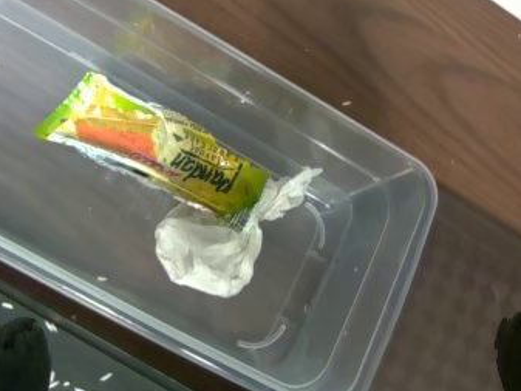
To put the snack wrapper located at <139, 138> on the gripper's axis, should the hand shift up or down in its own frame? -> Shift down.
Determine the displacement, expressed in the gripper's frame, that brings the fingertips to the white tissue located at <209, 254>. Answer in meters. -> Move the gripper 0.033 meters left, 0.099 meters down and 0.163 meters forward.
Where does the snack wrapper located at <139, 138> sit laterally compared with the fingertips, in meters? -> Roughly 0.077 meters left.
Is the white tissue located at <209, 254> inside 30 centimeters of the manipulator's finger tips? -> Yes
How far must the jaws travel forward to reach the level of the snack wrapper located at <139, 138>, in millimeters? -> Estimated 205 millimeters.
